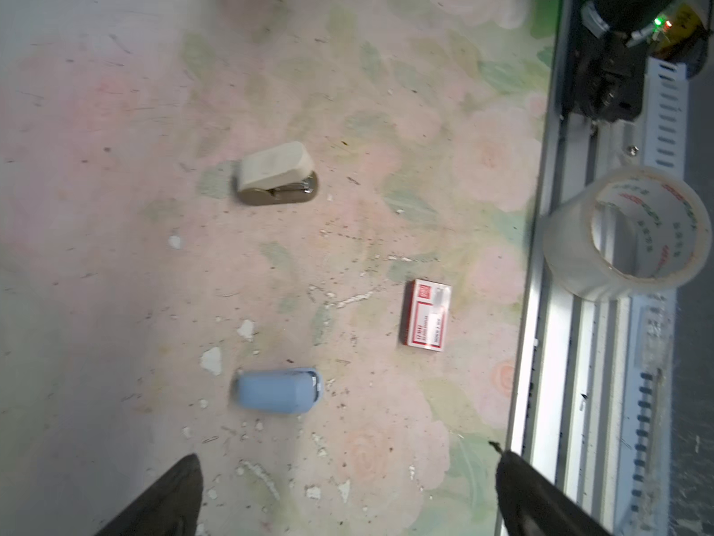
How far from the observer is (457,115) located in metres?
0.297

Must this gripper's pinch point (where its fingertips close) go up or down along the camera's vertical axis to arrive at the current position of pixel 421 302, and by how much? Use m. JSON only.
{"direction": "up", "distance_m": 0.030}

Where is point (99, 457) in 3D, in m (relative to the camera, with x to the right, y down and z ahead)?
(-0.199, 0.136, 0.216)

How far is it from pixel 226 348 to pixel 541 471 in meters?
0.273

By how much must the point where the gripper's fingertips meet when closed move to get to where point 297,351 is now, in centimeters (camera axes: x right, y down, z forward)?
(-4.6, 0.8, 15.3)

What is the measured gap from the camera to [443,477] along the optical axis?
0.232 m

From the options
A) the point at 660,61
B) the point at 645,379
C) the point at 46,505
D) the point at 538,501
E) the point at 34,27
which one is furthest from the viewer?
the point at 660,61

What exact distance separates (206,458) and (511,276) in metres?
0.290

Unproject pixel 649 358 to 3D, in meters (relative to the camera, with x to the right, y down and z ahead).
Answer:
(0.250, 0.073, 0.261)

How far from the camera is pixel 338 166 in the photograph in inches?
10.94

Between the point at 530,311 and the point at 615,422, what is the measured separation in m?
0.107

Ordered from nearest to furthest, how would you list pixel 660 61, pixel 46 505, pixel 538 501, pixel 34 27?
pixel 538 501 < pixel 46 505 < pixel 34 27 < pixel 660 61

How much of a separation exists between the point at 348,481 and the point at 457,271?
18.4cm

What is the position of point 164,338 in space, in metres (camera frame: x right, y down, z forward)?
(-0.157, 0.054, 0.237)

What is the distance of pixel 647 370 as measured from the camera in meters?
0.259

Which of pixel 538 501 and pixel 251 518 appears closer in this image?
pixel 538 501

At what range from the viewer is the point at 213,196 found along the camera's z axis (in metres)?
0.264

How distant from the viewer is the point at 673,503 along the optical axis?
23.9 cm

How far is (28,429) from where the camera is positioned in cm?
21.6

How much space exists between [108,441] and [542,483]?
290 mm

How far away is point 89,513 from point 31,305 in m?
0.160

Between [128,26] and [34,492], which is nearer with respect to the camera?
[34,492]

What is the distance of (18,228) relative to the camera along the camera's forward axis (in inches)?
9.69

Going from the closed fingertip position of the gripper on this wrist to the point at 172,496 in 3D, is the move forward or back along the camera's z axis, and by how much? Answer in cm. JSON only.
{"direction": "back", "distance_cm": 1.9}

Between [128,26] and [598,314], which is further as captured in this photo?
[128,26]

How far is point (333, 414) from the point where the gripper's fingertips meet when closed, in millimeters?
156

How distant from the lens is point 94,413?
0.222 meters
